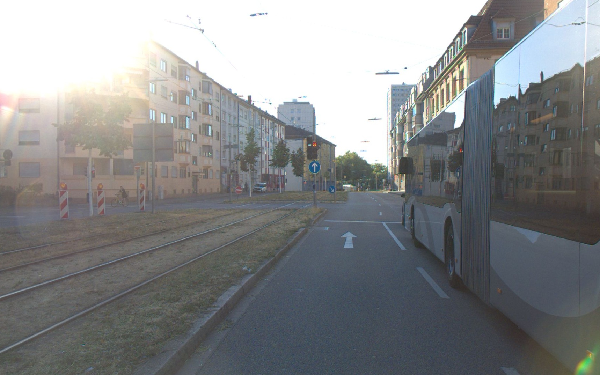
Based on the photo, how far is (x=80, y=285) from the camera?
854 centimetres

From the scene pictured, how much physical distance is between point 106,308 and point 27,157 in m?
50.5

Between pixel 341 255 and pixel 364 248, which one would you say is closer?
pixel 341 255

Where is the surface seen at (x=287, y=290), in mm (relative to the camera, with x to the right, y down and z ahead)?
(-179, 1395, 8074)

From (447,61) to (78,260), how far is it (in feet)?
165

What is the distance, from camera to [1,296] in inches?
308

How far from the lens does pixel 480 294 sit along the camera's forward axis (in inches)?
268

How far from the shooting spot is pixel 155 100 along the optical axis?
59.5 m

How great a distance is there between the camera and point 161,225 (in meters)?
21.3

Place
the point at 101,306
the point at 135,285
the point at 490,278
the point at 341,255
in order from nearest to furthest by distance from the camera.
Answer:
the point at 490,278
the point at 101,306
the point at 135,285
the point at 341,255

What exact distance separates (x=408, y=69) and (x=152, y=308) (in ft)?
110

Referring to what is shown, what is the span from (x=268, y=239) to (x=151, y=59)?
4843 cm

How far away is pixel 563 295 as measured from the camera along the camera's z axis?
4.04 meters

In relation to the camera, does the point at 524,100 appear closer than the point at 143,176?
Yes

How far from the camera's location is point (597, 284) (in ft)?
11.4

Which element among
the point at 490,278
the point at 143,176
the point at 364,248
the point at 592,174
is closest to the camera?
the point at 592,174

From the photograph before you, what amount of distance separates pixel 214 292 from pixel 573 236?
458cm

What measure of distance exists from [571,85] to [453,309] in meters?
2.95

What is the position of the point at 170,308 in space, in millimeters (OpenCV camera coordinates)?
(-1485, 1322, 6561)

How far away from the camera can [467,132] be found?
749 cm

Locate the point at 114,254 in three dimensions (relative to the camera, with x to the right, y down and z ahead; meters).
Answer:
(-4.08, 1.40, 12.57)

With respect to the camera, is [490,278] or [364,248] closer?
[490,278]

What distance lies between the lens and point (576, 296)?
3800 mm
